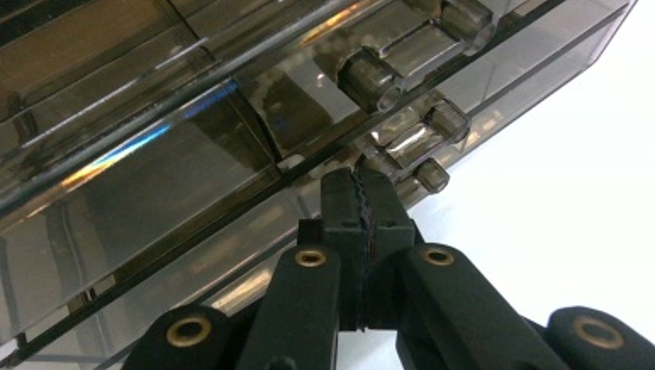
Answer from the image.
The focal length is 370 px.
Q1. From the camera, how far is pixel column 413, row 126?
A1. approx. 96 mm

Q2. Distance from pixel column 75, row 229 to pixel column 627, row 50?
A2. approx. 227 mm

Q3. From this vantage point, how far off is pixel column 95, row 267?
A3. approx. 67 mm

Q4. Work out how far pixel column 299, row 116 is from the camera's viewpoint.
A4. approx. 81 mm

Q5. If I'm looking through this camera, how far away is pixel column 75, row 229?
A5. approx. 67 mm

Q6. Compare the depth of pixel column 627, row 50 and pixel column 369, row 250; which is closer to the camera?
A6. pixel column 369, row 250

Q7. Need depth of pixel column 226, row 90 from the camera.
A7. approx. 63 mm

